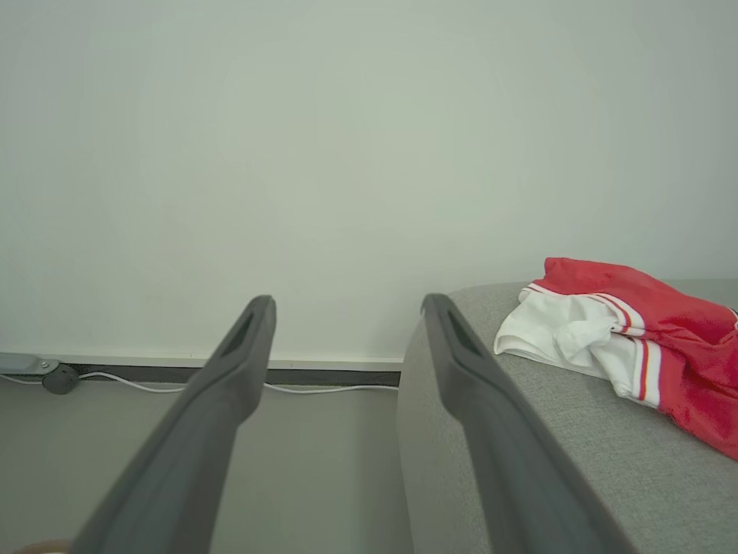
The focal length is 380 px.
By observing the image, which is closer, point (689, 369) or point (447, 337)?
point (447, 337)

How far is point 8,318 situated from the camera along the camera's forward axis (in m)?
0.613

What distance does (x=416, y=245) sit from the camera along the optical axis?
58.2cm

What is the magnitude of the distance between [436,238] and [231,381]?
52.1 cm

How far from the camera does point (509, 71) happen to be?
1.543 ft

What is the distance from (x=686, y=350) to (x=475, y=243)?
13.38 inches

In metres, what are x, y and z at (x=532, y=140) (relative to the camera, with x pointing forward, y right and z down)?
(0.512, 0.213, -0.179)

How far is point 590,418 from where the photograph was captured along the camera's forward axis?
266mm

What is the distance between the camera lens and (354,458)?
1.888 ft

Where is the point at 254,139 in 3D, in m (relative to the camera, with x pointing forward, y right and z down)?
(0.495, -0.153, -0.184)

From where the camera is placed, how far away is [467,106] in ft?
1.603

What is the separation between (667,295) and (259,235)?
0.477 m

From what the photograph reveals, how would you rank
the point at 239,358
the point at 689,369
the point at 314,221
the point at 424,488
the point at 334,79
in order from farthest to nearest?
the point at 314,221, the point at 334,79, the point at 424,488, the point at 689,369, the point at 239,358

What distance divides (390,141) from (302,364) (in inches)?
15.90

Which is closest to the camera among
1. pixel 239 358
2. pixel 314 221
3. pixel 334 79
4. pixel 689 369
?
pixel 239 358

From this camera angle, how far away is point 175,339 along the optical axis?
653 millimetres

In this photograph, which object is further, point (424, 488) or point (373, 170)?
point (373, 170)

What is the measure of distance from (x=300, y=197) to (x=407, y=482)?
1.263 ft

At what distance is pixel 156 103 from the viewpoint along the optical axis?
0.467 meters

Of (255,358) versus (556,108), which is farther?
(556,108)

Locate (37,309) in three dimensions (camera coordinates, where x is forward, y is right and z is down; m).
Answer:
(0.608, -0.580, 0.058)

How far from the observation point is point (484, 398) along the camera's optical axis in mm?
79

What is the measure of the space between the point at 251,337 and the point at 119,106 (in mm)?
534
